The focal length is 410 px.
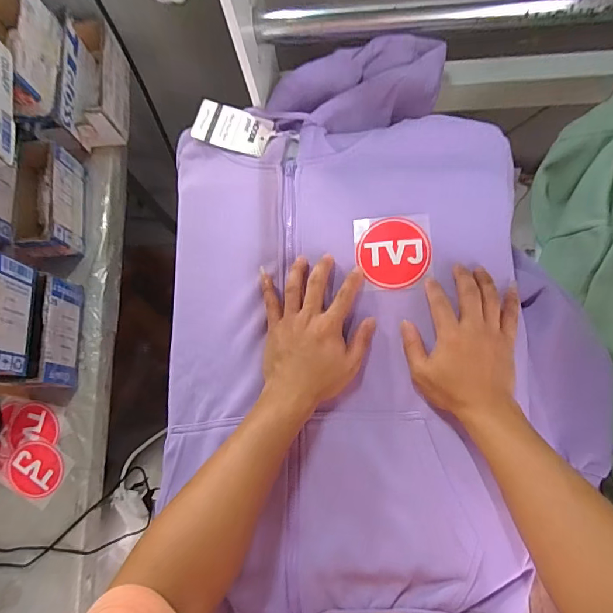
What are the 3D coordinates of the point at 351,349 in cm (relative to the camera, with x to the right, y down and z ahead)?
(5.0, 5.0, 44.5)

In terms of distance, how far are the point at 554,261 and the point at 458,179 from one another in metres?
0.183

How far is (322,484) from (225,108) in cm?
49.3

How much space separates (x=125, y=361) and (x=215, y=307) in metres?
0.953

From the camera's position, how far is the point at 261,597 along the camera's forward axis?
409mm

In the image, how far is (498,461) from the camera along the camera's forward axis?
0.360 metres

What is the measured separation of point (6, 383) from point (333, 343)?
1.650ft

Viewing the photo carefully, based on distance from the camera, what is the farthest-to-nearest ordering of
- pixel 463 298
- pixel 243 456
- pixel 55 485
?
pixel 55 485
pixel 463 298
pixel 243 456

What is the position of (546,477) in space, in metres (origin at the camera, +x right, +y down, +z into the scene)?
(0.205, 0.146, 0.326)

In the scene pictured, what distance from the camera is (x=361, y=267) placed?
0.497 metres

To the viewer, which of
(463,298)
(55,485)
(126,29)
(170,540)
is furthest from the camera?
(126,29)

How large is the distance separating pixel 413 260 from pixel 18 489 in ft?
2.181

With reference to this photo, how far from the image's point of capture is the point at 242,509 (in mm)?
349

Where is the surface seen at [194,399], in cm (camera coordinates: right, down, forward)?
(-13.1, 11.3, 47.4)

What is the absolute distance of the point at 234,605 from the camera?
0.407m

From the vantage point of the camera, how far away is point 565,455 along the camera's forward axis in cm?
47.4

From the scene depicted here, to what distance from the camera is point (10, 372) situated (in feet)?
1.743

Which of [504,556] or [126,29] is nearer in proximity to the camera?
[504,556]

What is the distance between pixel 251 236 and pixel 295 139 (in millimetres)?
142

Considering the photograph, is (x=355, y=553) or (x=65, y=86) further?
(x=65, y=86)

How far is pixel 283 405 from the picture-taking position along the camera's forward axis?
40.7cm

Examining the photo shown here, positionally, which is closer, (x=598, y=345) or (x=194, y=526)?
(x=194, y=526)

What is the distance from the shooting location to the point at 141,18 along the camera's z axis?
707 mm
